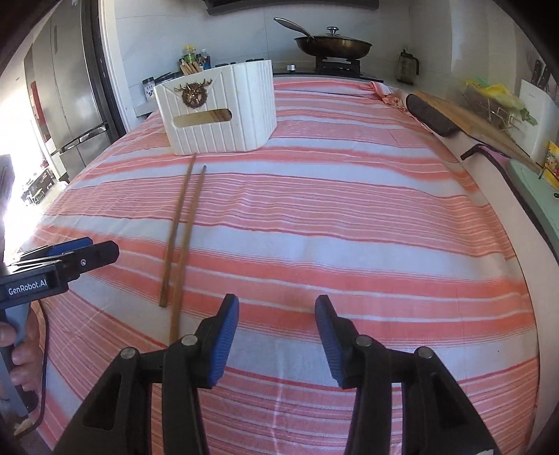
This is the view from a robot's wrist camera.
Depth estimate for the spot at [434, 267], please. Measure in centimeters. 13.5cm
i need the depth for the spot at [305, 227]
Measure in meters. 0.175m
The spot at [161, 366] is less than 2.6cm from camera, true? no
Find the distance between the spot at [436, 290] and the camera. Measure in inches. 4.8in
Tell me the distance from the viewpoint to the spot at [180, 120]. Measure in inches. 9.8in
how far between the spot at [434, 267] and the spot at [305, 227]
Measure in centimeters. 11.4cm
